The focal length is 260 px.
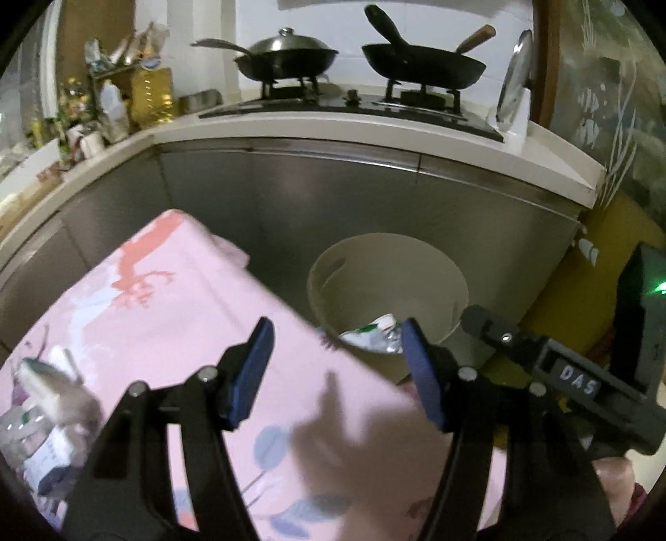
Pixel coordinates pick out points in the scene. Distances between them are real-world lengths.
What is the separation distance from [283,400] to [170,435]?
0.365ft

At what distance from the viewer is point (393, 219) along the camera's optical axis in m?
0.50

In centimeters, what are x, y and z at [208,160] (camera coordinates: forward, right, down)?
(56.3, -32.9, -26.5)

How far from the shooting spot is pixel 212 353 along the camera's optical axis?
0.21 m

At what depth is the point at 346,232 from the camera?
0.56 meters

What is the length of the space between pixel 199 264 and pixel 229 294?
0.238ft

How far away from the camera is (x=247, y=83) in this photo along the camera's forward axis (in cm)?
87.4

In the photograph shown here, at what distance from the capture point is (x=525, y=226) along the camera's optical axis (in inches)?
15.56

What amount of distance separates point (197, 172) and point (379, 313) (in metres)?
0.59

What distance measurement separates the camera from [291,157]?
1.606 feet

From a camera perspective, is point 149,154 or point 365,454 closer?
point 365,454

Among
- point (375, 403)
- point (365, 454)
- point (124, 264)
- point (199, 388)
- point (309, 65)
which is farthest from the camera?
point (309, 65)

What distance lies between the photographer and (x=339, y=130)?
0.41m

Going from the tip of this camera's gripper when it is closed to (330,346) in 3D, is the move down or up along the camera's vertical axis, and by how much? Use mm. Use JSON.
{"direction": "down", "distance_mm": 37}

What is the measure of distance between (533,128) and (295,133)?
2.222 ft

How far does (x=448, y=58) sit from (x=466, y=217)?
33.8cm

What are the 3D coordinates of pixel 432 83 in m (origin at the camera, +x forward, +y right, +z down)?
(0.444, 0.216, -0.408)

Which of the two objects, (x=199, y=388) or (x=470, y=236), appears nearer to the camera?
(x=199, y=388)

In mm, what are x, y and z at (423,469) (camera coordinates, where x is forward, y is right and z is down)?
(141, 66, 156)

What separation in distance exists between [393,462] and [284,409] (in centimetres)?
9.6

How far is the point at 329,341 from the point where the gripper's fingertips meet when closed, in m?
0.10

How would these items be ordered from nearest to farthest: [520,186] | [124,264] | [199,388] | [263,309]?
[199,388]
[263,309]
[124,264]
[520,186]

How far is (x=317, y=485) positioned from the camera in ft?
0.44

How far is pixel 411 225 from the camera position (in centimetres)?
49.2

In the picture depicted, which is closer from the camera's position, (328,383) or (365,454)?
(365,454)

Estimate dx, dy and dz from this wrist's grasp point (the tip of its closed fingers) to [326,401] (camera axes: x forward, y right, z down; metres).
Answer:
(0.053, -0.007, 0.074)

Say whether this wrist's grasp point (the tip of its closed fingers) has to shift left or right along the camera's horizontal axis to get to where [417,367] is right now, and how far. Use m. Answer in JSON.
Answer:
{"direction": "right", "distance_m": 0.034}
